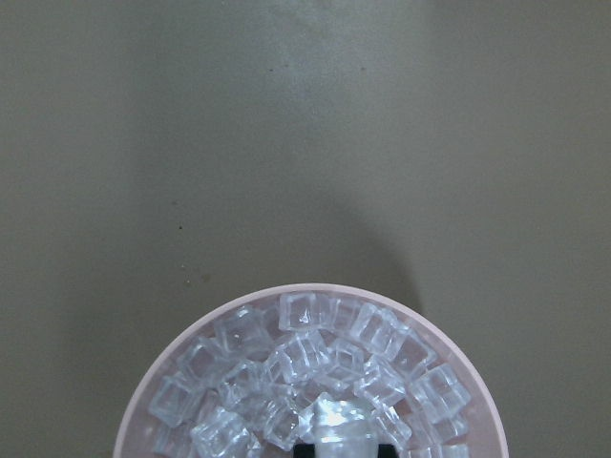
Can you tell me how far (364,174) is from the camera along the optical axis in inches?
12.41

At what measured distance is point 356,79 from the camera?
0.316 m

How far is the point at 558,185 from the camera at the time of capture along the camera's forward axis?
1.046 ft

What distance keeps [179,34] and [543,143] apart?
0.893ft

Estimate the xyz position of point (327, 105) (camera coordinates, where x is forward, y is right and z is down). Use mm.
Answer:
(315, 15, -87)

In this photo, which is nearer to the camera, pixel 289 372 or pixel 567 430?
pixel 289 372

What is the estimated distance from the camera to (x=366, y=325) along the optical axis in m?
0.242

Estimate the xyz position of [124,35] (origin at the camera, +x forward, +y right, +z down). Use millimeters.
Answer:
(312, -129, -136)

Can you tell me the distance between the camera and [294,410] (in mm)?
261

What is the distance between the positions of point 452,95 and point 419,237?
0.104 m

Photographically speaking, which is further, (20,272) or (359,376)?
(20,272)

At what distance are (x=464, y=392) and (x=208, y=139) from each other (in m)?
0.228

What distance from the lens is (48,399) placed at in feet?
1.010

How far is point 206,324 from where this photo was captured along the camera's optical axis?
0.719ft

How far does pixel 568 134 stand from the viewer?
0.319 metres

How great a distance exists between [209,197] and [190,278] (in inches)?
2.32

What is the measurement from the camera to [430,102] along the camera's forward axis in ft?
1.040

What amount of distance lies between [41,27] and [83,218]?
0.139 meters

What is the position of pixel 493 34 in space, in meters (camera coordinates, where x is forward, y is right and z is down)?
(0.319, 0.135, -0.140)

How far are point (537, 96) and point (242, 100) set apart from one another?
0.213 meters

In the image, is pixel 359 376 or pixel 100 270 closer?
pixel 359 376
